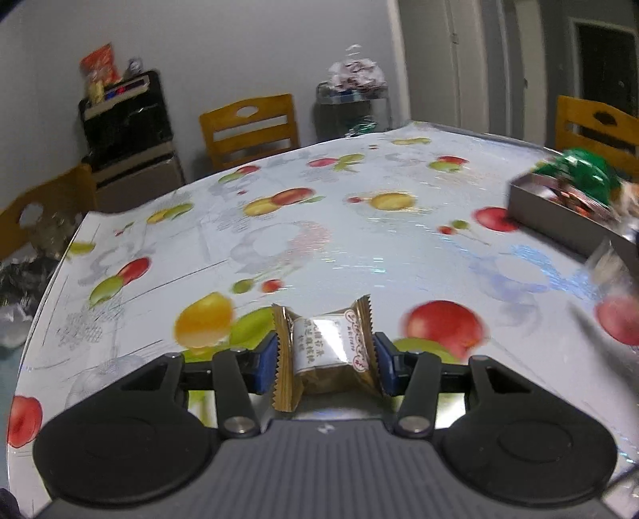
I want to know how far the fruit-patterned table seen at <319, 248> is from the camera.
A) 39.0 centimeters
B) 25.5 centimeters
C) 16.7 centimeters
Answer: B
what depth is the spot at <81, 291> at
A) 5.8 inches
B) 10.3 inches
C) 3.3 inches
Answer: B
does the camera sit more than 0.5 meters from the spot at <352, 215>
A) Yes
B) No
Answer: B
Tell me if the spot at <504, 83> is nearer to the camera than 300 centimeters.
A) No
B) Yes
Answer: B
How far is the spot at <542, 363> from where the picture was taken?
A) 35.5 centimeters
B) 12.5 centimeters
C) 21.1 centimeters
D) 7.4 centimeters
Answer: B
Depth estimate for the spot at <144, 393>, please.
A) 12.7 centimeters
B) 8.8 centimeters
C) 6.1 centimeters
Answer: C
